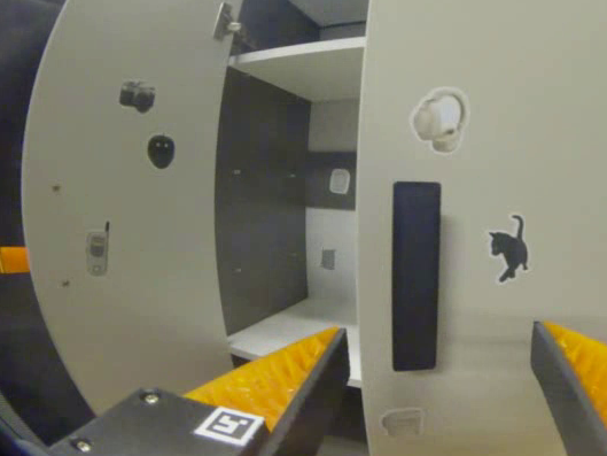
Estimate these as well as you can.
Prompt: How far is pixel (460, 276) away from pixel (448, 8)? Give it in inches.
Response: Approximately 10.4in.

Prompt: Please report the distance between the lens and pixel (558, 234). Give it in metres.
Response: 0.252m or so.

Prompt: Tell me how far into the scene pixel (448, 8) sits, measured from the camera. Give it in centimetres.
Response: I'd estimate 24.2cm.

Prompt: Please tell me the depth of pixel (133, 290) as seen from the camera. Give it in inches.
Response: I'd say 15.4in.

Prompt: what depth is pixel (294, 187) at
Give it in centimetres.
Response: Its depth is about 68.4cm.

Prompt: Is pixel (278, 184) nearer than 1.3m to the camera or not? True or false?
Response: true

